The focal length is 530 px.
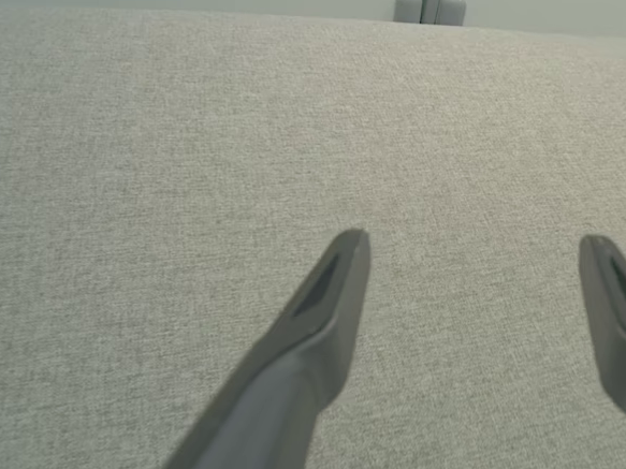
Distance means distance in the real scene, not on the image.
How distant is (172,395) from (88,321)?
0.148 ft

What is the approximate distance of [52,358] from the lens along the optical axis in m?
0.213

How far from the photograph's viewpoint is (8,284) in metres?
0.234

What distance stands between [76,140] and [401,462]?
21.6cm

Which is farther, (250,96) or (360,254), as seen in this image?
(250,96)

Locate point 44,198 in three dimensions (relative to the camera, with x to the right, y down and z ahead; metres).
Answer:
(-0.113, -0.016, 0.264)

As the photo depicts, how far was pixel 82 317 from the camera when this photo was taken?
8.81 inches

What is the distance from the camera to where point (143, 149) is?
11.26 inches

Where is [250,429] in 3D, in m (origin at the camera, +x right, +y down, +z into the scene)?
(-0.007, 0.024, 0.070)

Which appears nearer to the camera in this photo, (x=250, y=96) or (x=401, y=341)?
(x=401, y=341)

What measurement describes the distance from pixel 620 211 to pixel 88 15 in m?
0.364

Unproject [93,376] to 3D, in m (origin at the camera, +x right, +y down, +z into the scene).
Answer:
(-0.074, 0.050, 0.209)

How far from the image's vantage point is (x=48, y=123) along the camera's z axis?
29.8cm

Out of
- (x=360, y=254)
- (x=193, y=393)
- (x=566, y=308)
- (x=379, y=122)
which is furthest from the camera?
(x=379, y=122)

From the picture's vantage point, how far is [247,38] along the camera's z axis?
0.377 m

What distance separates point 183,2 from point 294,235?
60.5cm

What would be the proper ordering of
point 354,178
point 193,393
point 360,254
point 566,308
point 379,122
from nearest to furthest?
point 360,254
point 193,393
point 566,308
point 354,178
point 379,122

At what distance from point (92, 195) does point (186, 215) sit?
0.042 meters

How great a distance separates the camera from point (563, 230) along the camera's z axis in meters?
0.256

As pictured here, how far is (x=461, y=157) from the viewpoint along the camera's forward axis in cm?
29.1

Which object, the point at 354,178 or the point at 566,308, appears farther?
the point at 354,178

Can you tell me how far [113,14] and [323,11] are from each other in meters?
0.440

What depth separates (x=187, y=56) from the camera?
0.350 m
